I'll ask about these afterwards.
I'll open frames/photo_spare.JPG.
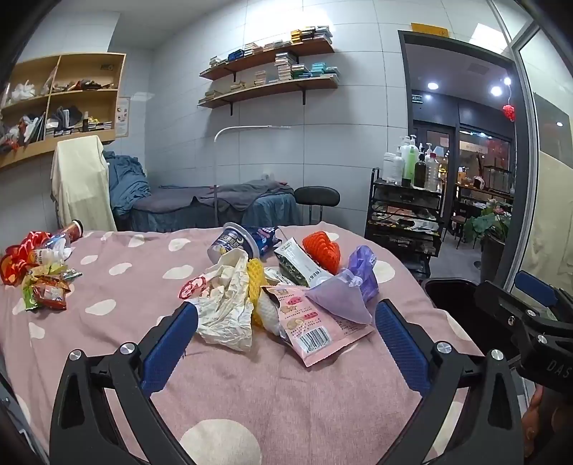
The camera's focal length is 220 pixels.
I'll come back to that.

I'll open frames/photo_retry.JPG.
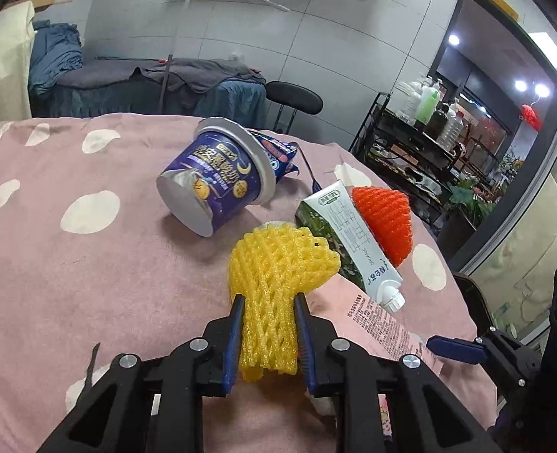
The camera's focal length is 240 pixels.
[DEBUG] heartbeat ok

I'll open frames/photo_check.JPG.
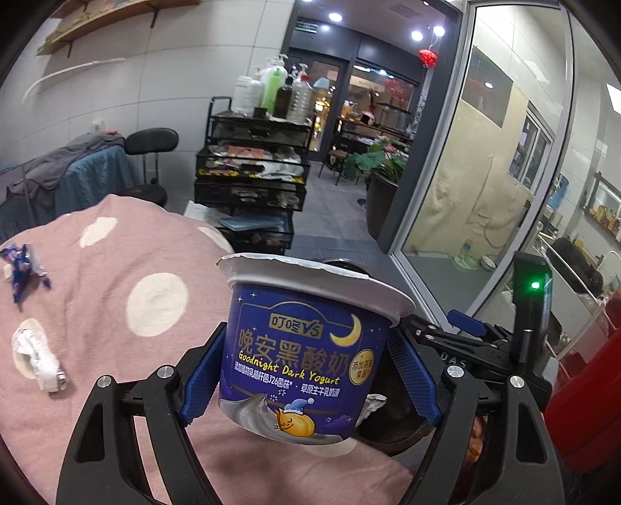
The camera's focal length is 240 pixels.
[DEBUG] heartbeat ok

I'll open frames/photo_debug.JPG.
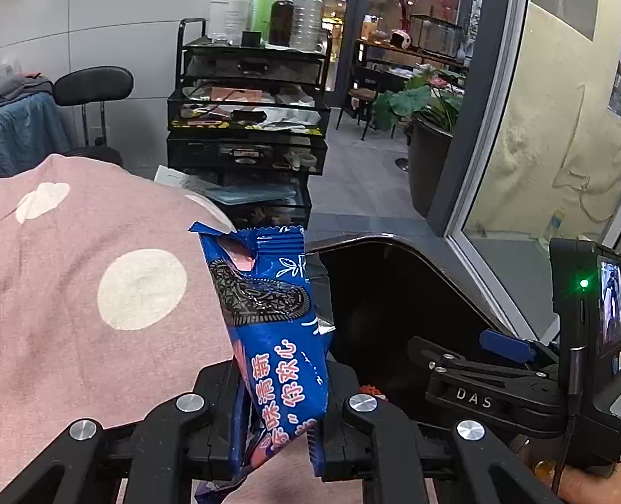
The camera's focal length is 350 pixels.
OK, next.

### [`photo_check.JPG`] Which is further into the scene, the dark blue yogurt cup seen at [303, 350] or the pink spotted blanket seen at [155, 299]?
the pink spotted blanket

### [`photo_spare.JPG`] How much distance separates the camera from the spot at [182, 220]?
48.4 inches

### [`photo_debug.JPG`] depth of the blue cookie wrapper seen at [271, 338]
3.3 inches

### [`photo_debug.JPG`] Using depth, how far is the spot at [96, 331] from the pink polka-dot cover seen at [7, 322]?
3.4 inches

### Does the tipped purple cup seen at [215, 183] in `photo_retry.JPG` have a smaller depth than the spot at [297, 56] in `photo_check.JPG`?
yes

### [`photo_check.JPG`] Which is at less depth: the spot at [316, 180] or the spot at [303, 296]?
the spot at [303, 296]

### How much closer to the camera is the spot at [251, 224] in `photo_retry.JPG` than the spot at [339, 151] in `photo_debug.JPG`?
106.6 inches

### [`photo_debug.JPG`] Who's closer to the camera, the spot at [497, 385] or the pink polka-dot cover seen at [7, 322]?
the spot at [497, 385]

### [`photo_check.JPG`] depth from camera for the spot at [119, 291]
7.2 inches

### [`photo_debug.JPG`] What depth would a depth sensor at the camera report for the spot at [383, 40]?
144.9 inches

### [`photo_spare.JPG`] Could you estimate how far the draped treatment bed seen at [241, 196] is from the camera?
43.8 inches

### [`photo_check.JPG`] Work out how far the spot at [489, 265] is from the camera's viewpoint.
76.2 inches

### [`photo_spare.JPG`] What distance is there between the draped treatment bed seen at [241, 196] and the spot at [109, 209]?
41.6 inches

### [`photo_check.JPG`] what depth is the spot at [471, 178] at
56.1 inches

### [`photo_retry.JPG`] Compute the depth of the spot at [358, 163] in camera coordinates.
15.5 inches

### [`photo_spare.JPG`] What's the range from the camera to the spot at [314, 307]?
10.0 inches

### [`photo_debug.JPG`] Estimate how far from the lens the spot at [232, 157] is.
26.6 inches

